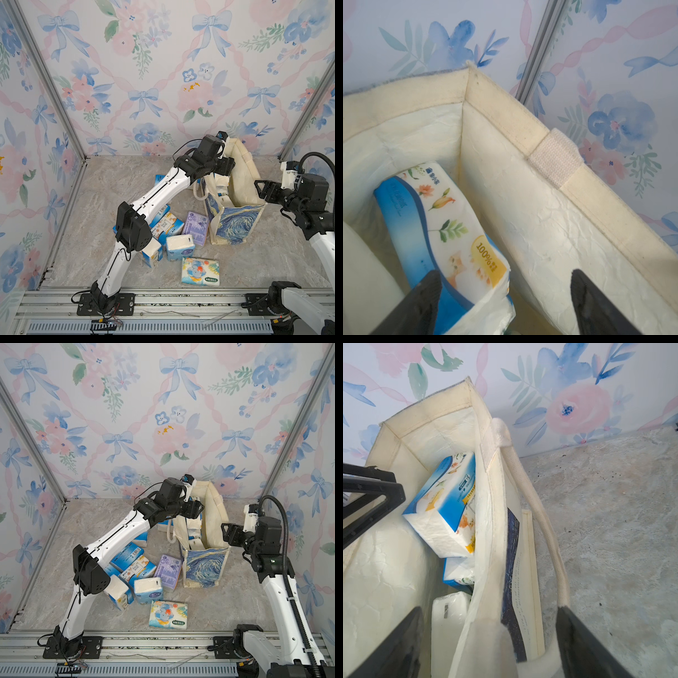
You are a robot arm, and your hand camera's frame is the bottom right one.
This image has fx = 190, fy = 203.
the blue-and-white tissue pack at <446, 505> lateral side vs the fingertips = left
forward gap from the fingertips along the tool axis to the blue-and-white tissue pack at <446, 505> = 148 millimetres
